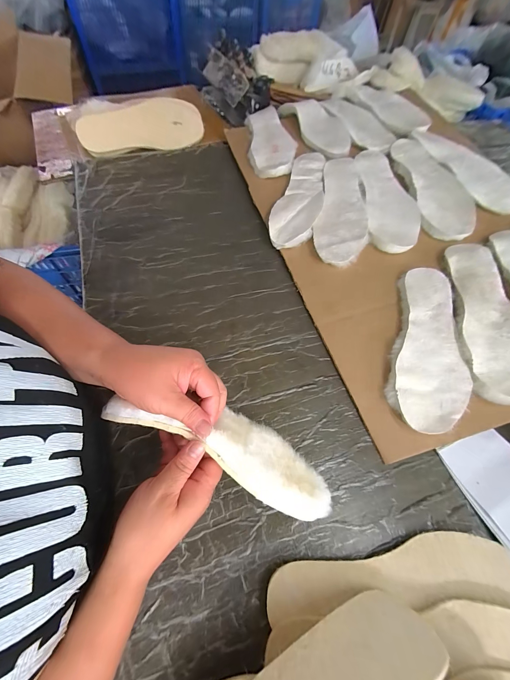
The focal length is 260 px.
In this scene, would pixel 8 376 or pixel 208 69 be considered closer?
pixel 8 376

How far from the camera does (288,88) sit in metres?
0.776

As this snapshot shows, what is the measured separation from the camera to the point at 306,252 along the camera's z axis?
49.1 cm

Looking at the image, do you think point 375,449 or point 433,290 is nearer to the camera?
point 375,449

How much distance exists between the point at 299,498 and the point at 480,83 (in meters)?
1.427

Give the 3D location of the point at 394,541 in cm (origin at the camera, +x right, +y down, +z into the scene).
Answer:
(15.7, 23.0, 29.6)

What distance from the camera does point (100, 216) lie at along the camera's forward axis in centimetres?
51.5

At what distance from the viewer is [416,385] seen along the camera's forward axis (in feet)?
1.201

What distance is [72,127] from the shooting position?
702mm

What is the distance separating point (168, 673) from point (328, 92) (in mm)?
1203

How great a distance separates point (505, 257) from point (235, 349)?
18.74 inches

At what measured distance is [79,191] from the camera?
0.534 metres

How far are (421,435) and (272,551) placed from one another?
0.235 m

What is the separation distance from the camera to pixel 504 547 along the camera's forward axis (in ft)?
0.973

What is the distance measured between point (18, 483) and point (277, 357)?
1.025ft

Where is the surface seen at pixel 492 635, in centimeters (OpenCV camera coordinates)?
(21.8, 27.3, 24.0)

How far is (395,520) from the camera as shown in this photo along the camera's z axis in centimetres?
30.8

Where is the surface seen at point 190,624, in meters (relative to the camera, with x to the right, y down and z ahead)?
(-0.063, 0.276, 0.241)

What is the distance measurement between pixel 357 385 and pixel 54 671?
39.0 cm

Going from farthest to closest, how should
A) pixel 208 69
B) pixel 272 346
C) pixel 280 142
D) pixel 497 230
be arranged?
pixel 208 69, pixel 280 142, pixel 497 230, pixel 272 346

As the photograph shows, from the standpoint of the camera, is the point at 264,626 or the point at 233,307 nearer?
the point at 264,626

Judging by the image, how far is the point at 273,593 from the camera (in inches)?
9.94

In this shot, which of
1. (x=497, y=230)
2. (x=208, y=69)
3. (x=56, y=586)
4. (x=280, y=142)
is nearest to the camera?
(x=56, y=586)
